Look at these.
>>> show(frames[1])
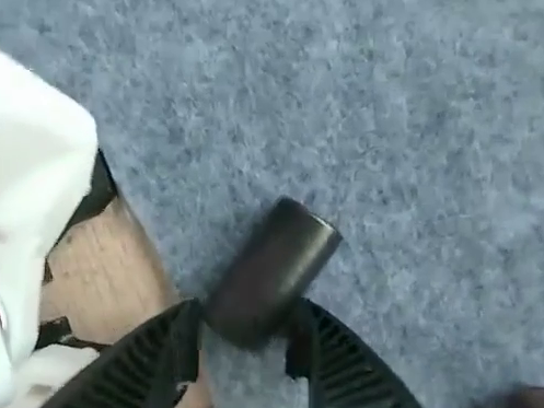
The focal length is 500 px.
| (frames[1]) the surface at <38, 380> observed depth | 110 millimeters |
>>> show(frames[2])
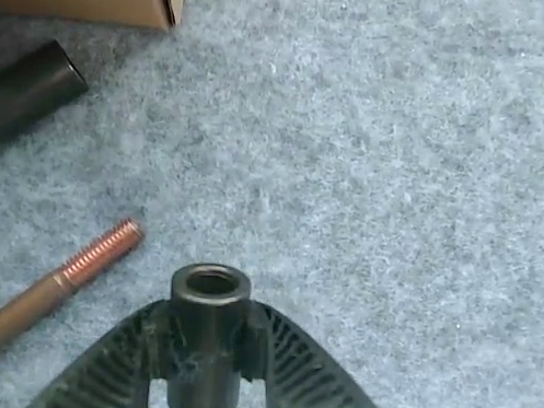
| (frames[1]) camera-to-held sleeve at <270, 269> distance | 123 millimeters |
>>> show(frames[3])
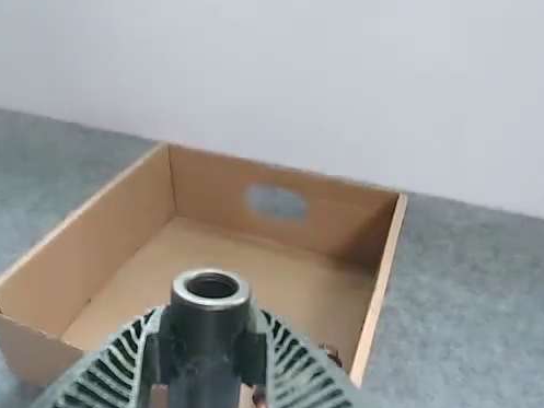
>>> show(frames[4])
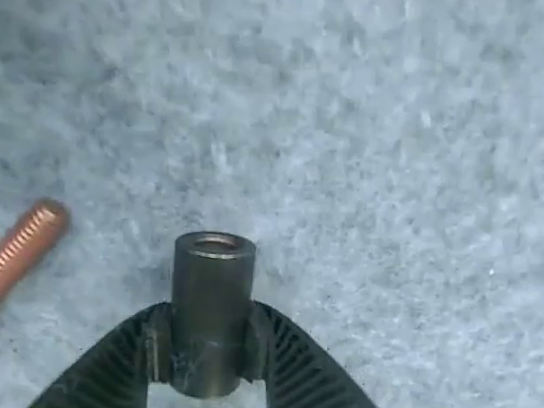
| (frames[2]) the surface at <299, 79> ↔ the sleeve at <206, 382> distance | 103 millimeters |
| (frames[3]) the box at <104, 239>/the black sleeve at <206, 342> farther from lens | the box |
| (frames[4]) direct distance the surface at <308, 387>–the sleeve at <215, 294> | 27 millimeters |
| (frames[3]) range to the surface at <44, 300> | 284 millimeters |
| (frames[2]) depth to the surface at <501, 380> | 159 millimeters |
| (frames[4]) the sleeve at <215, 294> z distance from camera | 104 millimeters |
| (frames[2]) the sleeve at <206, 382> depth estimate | 111 millimeters |
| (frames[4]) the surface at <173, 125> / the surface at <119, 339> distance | 48 millimeters |
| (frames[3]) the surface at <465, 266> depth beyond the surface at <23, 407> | 122 millimeters |
